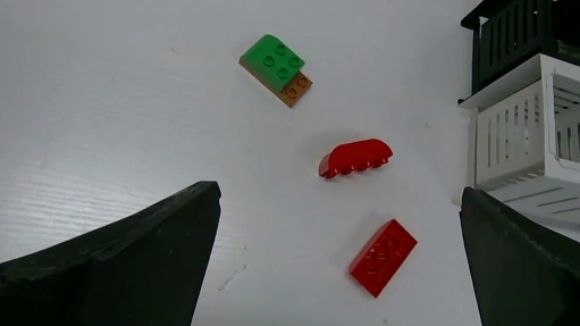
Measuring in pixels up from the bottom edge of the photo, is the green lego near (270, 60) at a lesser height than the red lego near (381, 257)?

No.

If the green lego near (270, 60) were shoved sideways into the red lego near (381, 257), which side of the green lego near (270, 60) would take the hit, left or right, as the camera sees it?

Right.

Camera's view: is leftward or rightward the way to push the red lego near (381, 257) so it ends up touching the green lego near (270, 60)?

Leftward.

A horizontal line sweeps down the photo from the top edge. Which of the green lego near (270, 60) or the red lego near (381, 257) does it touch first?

The green lego.

